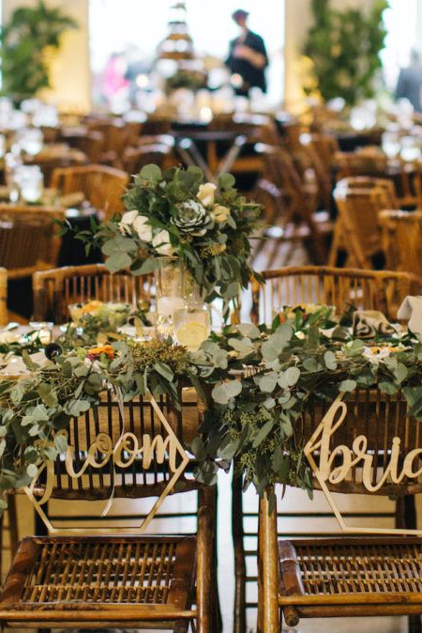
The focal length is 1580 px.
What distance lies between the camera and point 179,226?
333 centimetres

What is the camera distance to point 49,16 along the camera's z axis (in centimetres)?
1579

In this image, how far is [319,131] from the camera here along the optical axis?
11382 mm

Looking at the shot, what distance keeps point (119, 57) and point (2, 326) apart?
41.1 feet

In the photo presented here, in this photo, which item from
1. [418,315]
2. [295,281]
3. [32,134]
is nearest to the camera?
[418,315]

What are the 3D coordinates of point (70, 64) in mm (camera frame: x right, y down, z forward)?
(-1455, -2605, 16227)

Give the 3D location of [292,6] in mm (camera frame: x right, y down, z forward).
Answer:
(838, -3200, 16114)

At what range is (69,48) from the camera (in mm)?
16182

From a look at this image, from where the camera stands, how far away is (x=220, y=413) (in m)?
3.03

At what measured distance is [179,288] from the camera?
341 centimetres

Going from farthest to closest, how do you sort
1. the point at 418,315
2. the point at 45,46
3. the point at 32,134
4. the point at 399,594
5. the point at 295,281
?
the point at 45,46 → the point at 32,134 → the point at 295,281 → the point at 418,315 → the point at 399,594

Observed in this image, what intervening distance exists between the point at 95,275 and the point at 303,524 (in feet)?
3.71

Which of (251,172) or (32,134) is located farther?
(251,172)

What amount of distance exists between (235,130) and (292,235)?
5.91 ft

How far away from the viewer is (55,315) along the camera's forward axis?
4919 millimetres

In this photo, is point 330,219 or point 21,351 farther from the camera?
point 330,219

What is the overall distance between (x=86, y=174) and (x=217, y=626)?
4.64m

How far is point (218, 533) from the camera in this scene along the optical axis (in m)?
4.67

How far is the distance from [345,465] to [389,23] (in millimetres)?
13892

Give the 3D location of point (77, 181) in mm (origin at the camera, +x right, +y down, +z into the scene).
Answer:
(-696, -700, 8205)

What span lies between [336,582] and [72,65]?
13.6 metres

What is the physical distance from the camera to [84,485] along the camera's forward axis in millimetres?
3116

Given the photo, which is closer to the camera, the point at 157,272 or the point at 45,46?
the point at 157,272
